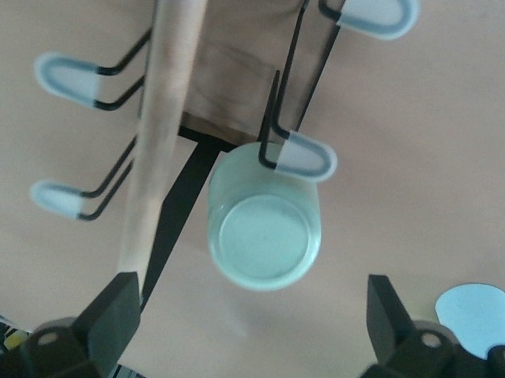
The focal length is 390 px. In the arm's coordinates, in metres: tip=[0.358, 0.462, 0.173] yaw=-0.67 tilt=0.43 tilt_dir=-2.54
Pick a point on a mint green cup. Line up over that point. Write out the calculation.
Mint green cup: at (263, 231)
Going straight down, the gripper lands at: (272, 218)
Offset right in the image ~ -0.004 m
Offset up in the image ~ -0.008 m
Image right, in the arm's axes = (cos(yaw), sin(yaw)) = (cos(-0.67), sin(-0.67)) = (0.784, -0.621)
Image up, in the arm's axes = (-sin(yaw), cos(yaw)) = (0.621, 0.784)
Move = offset right * image right + offset up * image up = -0.004 * (0.784, -0.621) + (-0.008) * (0.621, 0.784) = (-0.008, -0.004) m
Target = tip + move = (0.358, 0.462) + (-0.008, -0.004) = (0.350, 0.458) m
Length of the move = sqrt((-0.008)**2 + (-0.004)**2) = 0.009 m
Lined up before the move (within 0.02 m)? 0.009 < 0.02, so yes
